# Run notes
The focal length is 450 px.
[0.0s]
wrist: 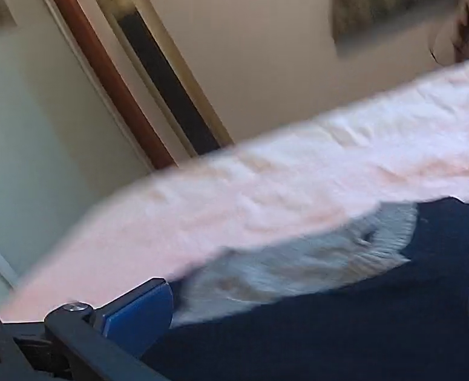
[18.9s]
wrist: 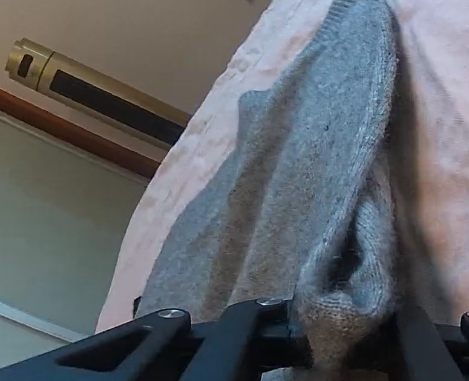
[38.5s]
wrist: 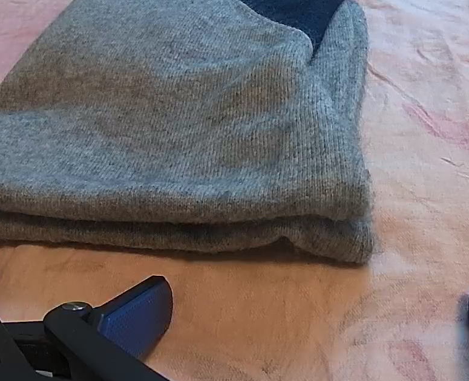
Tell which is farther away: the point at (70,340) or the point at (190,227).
The point at (190,227).

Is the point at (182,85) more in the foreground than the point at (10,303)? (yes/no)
No.

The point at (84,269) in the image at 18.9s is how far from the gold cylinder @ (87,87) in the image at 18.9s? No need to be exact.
53 centimetres.

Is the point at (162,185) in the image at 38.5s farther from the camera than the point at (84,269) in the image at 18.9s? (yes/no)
No.

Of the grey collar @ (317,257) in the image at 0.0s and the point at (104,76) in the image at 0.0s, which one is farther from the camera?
The point at (104,76) in the image at 0.0s.

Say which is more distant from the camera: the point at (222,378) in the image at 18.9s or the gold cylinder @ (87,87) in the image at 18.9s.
The gold cylinder @ (87,87) in the image at 18.9s.

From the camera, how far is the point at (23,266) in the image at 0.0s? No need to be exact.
104 centimetres.

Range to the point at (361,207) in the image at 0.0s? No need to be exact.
35 centimetres.

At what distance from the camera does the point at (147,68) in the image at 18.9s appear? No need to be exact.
143 centimetres.

